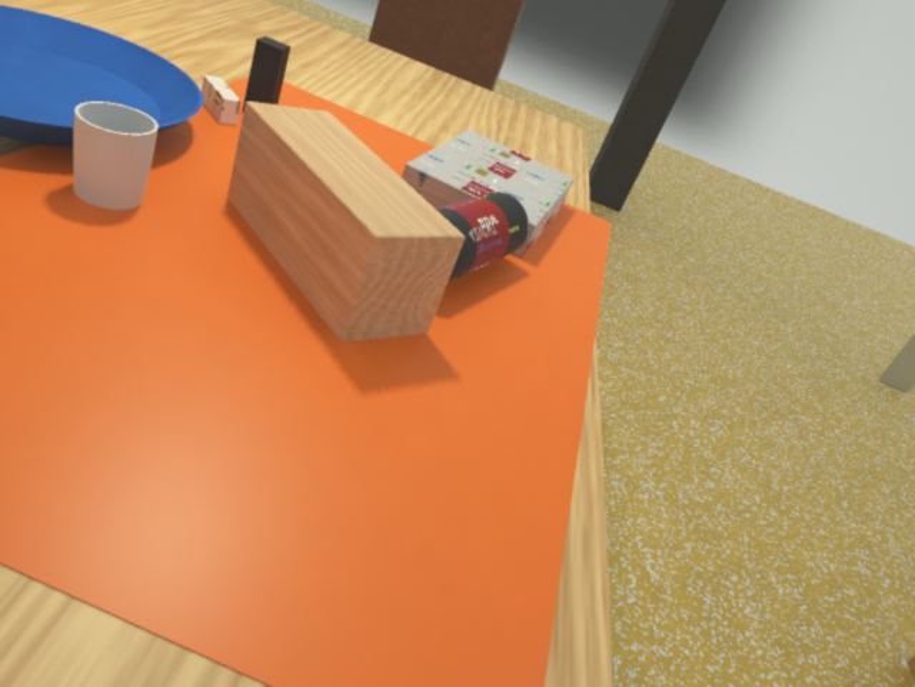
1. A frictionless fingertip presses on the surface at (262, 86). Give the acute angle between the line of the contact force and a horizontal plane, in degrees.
0
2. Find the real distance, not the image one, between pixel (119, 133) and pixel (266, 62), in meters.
0.260
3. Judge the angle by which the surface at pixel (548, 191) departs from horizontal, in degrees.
0
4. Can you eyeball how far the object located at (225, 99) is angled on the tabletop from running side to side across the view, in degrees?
56
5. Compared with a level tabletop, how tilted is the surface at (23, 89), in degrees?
0
